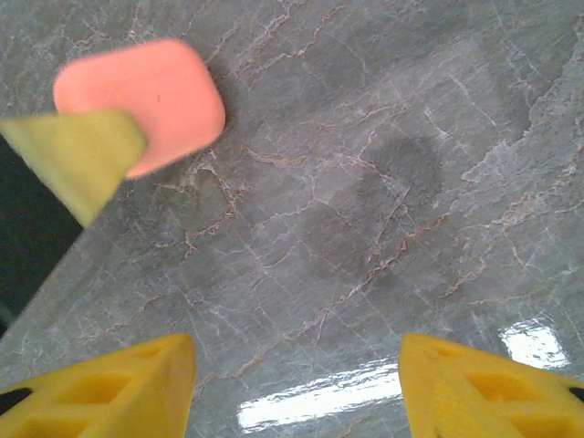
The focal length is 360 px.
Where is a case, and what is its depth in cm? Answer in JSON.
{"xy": [155, 87], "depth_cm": 13.2}
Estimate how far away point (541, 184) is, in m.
0.13
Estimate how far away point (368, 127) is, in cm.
14.7
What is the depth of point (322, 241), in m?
0.16
